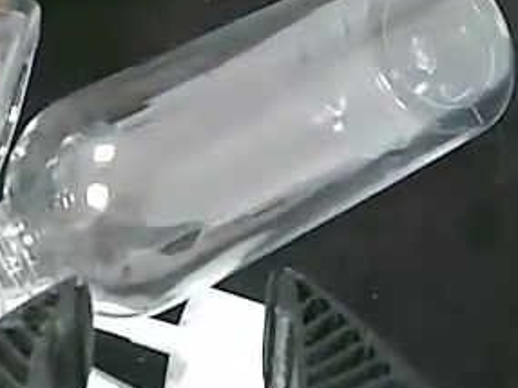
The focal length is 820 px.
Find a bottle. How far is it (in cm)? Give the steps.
Position in the image: (189, 164)
Edges: (173, 49), (274, 250)
Span in the image = sqrt((274 - 173)^2 + (250 - 49)^2) = 225 px
Real span: about 4.2 cm
Depth = focal length * real span / span in the image = 820 * 4.2 / 225 = 15.3 cm
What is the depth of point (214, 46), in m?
0.15
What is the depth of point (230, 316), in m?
0.16
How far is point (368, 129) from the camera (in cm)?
15.1
